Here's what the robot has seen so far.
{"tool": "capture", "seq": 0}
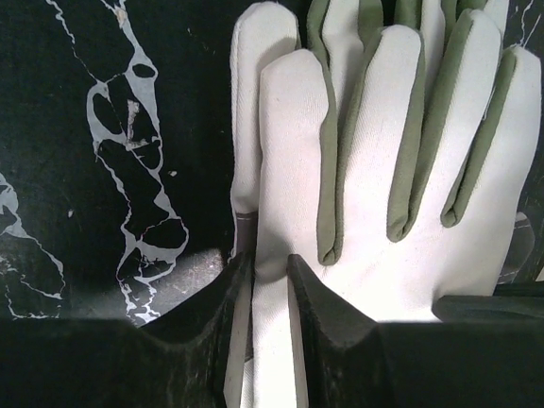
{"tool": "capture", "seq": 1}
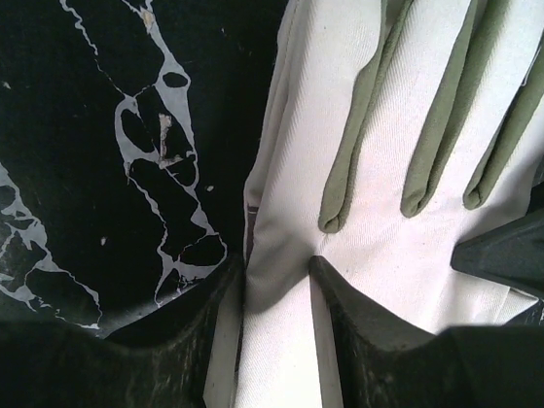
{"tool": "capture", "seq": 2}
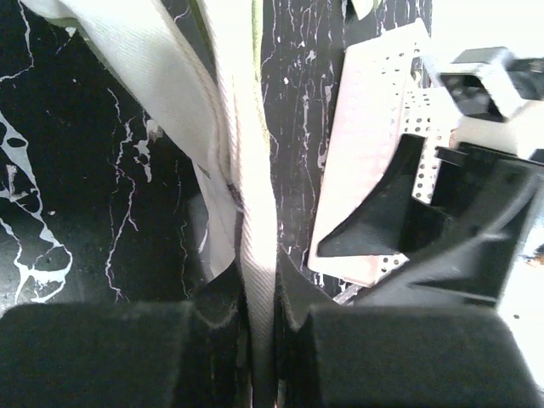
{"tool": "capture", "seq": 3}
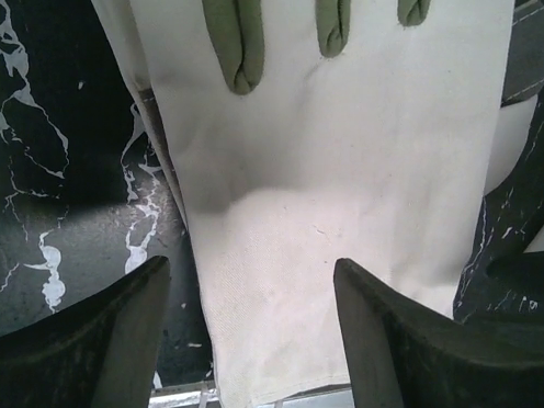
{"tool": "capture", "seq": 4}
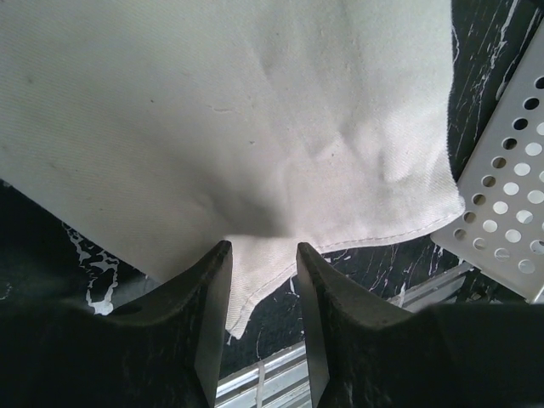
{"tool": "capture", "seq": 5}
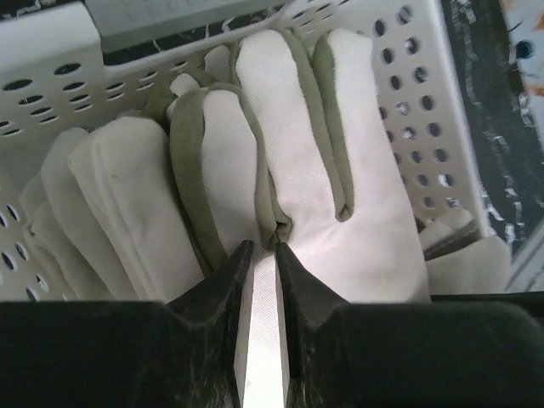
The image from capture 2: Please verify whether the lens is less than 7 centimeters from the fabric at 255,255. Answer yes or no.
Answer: No.
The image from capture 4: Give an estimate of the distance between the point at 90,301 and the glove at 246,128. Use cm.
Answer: 9.2 centimeters.
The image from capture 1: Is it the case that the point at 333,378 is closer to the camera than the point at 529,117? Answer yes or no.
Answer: Yes.
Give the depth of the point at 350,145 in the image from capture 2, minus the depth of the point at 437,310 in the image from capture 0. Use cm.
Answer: 15.5 centimeters.
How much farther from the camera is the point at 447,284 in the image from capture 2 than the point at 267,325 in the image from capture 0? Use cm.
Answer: 3.8 centimeters.
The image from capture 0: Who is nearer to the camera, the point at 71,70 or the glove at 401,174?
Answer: The point at 71,70.
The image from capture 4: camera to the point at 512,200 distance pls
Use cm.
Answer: 23.1 centimeters.
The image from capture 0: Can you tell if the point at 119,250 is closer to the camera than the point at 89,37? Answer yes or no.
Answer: No.
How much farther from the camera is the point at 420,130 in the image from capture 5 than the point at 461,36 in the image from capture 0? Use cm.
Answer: 3.8 centimeters.
